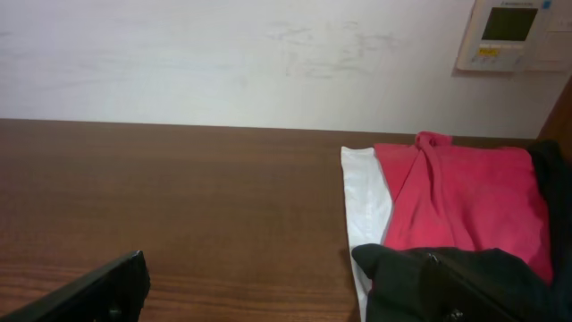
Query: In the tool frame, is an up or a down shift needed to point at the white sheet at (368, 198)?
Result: Down
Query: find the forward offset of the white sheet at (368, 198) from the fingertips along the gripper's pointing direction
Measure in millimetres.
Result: 279 mm
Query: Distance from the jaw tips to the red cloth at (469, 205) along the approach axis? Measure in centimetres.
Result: 25.8 cm
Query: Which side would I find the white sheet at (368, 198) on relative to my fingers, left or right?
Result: Right
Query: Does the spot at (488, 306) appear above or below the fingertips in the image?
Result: Below
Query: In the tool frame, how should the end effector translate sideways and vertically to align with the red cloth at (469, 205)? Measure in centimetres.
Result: Right: 25.0 cm, down: 14.6 cm
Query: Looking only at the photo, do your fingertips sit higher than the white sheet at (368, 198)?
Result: No
